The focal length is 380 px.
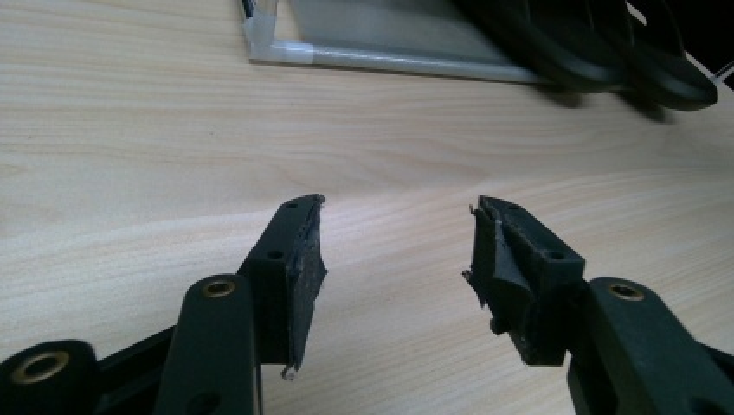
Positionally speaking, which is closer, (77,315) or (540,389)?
(77,315)

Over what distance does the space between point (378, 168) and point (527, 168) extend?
0.11 m

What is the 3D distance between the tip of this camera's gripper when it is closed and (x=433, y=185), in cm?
9.2

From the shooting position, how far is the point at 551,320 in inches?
2.98

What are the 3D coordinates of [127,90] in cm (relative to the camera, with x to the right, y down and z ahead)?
(-10.9, -5.4, 17.0)

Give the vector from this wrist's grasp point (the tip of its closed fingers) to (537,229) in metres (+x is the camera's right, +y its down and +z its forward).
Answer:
(0.029, -0.003, -0.028)

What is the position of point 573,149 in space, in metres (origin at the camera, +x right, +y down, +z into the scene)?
(0.149, -0.042, 0.270)

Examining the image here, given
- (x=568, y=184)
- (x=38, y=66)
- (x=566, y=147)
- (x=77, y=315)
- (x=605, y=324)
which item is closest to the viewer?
(x=605, y=324)

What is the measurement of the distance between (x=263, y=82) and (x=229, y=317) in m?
0.17

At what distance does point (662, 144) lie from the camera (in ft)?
1.07

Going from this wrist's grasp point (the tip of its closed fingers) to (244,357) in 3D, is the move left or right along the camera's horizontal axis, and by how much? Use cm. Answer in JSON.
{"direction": "left", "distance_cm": 2.7}

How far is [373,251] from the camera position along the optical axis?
0.16m

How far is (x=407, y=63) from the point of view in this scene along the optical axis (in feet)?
0.81

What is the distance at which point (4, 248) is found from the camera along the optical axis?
0.12 m

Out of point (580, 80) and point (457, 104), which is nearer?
point (457, 104)

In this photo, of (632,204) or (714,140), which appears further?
(714,140)

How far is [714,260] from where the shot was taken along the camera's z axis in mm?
249

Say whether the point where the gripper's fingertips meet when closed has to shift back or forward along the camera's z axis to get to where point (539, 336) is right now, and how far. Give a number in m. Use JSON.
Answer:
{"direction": "back", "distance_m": 0.037}

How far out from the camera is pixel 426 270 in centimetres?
16.8

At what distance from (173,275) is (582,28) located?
0.36m

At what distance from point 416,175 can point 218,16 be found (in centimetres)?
15.2

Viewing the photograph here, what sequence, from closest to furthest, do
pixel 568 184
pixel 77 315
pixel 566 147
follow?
1. pixel 77 315
2. pixel 568 184
3. pixel 566 147

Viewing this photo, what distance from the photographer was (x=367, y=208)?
0.18 metres

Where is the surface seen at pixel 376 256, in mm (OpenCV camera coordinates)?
(4, 21, 163)

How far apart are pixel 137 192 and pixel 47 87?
66 mm

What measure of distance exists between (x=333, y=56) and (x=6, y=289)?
183 mm

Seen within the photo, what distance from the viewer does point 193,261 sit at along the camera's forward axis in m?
0.14
